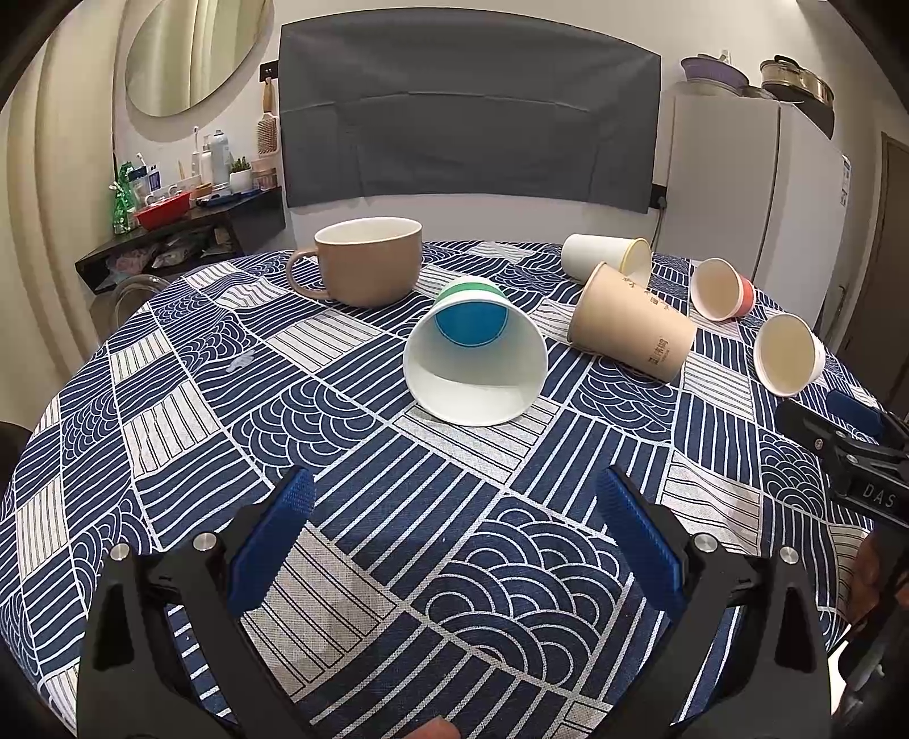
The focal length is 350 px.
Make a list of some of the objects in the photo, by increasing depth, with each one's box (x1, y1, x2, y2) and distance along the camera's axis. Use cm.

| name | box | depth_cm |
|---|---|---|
| white paper cup | [403, 277, 548, 427] | 21.6 |
| beige paper cup | [568, 263, 697, 382] | 21.9 |
| brown ceramic mug | [286, 217, 422, 308] | 26.8 |
| red paper cup | [690, 258, 756, 322] | 32.2 |
| white paper cup | [561, 234, 652, 288] | 35.3 |
| small potted plant | [230, 157, 252, 193] | 75.2 |

